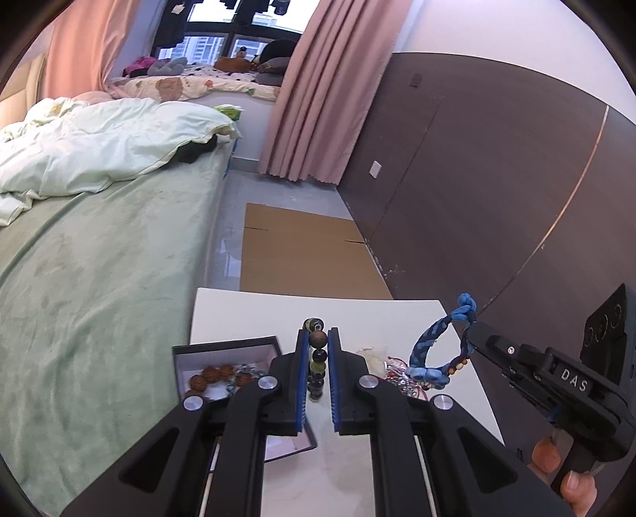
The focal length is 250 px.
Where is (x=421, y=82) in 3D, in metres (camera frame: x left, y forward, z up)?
(-0.557, 0.925, 1.023)

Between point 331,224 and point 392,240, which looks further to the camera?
point 331,224

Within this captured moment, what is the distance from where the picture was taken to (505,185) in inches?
23.67

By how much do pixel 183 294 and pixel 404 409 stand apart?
32.8 cm

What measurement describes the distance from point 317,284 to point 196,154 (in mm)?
708

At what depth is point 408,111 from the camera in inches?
41.30

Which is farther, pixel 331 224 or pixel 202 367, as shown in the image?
pixel 331 224

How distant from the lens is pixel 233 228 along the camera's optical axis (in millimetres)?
1149

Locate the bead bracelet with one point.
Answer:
(317, 360)

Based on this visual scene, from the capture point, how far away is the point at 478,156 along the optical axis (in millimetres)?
694

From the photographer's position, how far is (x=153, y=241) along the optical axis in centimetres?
34.4

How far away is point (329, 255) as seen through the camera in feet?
4.040

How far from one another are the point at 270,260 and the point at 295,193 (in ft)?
2.371

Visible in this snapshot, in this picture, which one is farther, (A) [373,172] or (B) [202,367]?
(A) [373,172]

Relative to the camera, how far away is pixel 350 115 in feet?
4.500

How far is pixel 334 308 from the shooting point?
37.3cm

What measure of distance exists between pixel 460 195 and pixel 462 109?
407mm

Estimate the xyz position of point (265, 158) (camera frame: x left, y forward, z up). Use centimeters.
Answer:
(35.3, 149.7, 76.6)
